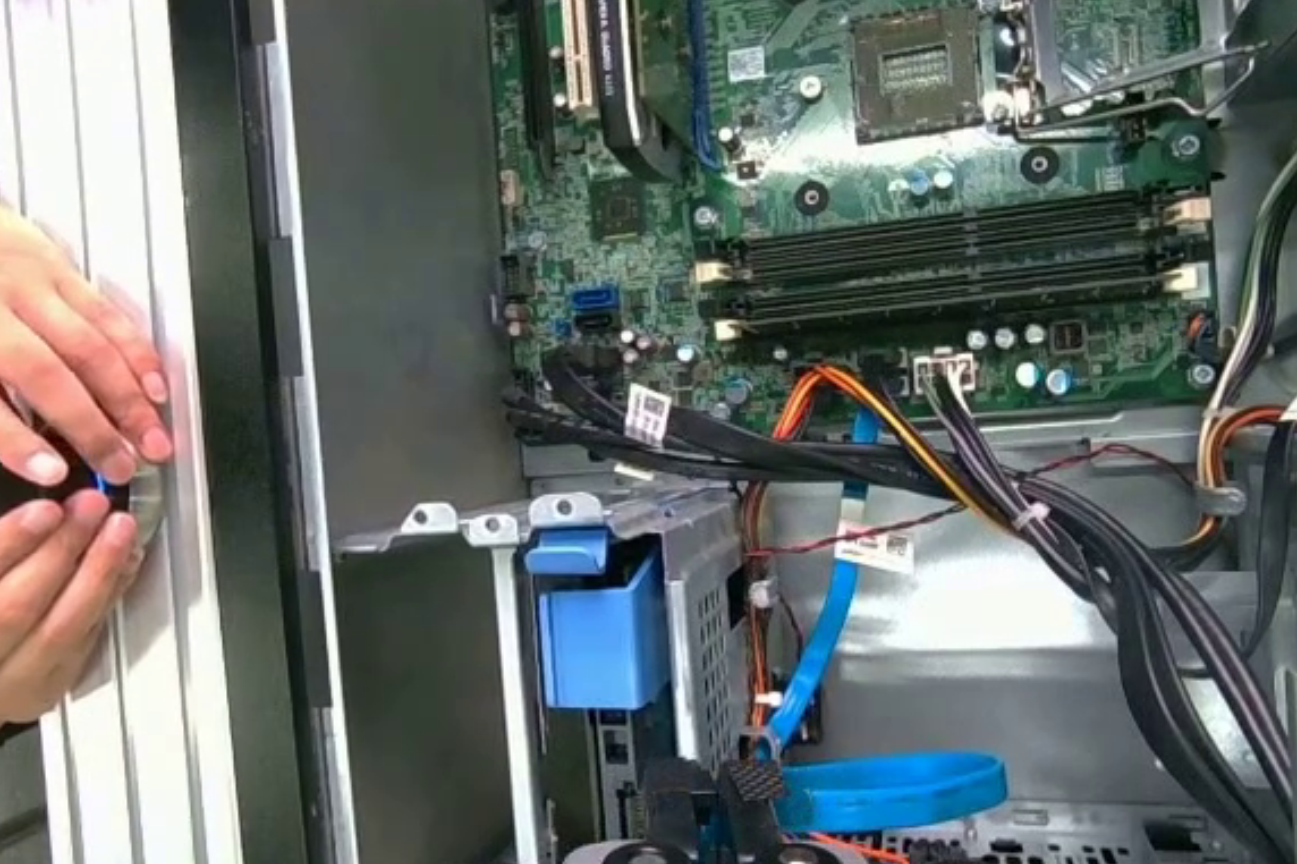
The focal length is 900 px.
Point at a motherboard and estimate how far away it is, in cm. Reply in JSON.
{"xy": [783, 159], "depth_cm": 31.9}
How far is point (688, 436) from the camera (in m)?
0.265
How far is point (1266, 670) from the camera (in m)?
0.223
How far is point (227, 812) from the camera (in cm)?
42.6
